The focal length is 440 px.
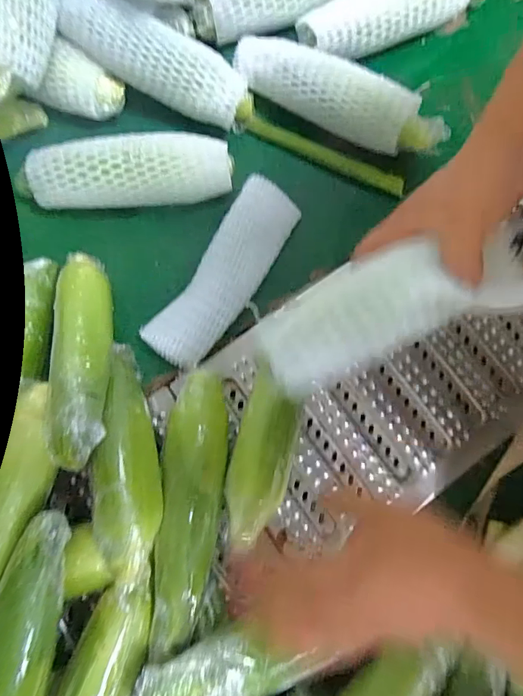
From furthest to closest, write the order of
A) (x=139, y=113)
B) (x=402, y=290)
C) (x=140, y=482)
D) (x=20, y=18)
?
(x=139, y=113), (x=20, y=18), (x=140, y=482), (x=402, y=290)

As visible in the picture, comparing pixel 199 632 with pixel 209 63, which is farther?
pixel 209 63

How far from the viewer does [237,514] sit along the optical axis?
381 millimetres

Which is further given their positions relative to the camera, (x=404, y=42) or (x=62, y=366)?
(x=404, y=42)

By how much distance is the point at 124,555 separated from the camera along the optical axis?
330 mm

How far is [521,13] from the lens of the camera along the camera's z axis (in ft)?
1.978

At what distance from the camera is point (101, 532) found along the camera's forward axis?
33.9cm

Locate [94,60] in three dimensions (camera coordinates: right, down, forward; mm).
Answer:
(-183, -316, 477)

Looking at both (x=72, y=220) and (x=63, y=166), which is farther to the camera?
(x=72, y=220)

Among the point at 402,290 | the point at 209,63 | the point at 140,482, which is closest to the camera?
the point at 402,290

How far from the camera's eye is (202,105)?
48.1 cm

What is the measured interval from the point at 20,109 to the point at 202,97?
0.210 metres

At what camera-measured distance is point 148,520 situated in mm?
338

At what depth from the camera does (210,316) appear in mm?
445

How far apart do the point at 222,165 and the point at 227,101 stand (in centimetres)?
8.0

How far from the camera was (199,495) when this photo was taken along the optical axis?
1.243 feet

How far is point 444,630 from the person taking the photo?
0.244 metres

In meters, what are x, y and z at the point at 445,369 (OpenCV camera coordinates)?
(0.195, 0.023, 0.463)

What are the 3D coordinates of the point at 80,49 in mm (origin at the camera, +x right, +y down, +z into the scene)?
(-196, -325, 473)

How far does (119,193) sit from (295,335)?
28.1 centimetres

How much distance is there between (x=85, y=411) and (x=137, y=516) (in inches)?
3.75

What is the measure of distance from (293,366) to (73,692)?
306 millimetres

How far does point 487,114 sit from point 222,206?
280 mm
